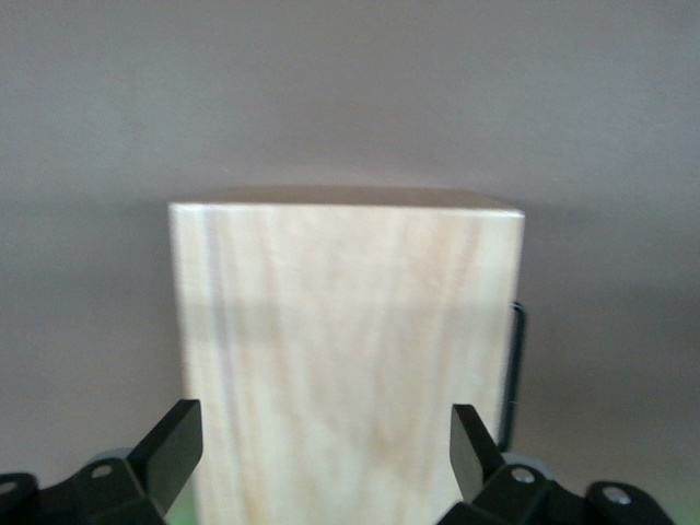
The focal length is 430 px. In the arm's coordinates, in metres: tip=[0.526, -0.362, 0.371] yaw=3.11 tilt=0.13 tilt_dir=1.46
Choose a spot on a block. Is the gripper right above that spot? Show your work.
Block: pixel (343, 312)
Going straight down, the gripper lands at: (342, 301)
Offset right in the picture ~ 0.001 m
Offset up in the picture ~ -0.009 m
Picture right, in the arm's axes = (cos(yaw), sin(yaw)) = (cos(3.11), sin(3.11)) = (-1.000, 0.032)
Picture up, in the arm's axes = (-sin(yaw), cos(yaw)) = (-0.032, -1.000)
Move = offset right * picture right + offset up * picture up = 0.001 * (-1.000, 0.032) + (-0.009) * (-0.032, -1.000) = (-0.001, 0.009) m
Goal = tip + move = (0.526, -0.362) + (-0.001, 0.009) = (0.525, -0.353) m
Length of the move = sqrt((-0.001)**2 + 0.009**2) = 0.009 m
Lined up (within 0.02 m)? 0.009 < 0.02, so yes
